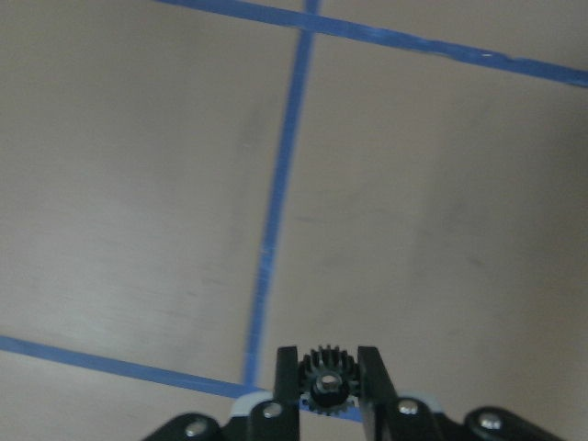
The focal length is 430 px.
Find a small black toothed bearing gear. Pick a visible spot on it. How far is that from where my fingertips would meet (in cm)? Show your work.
Where the fingertips would meet: pixel (327, 374), depth ≈ 16.0 cm
Small black toothed bearing gear: pixel (327, 371), depth ≈ 13.8 cm
Ahead = object depth - fingertip depth = 13.8 - 16.0 = -2.2 cm
Right of the fingertips ≈ -0.2 cm
Down from the fingertips ≈ -0.9 cm
Straight-line distance = √(ahead² + right² + down²) = √((-2.2)² + (-0.2)² + (-0.9)²) = 2.4 cm
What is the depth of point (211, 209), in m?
0.270
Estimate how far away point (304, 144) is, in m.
0.264
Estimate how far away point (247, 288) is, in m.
0.273
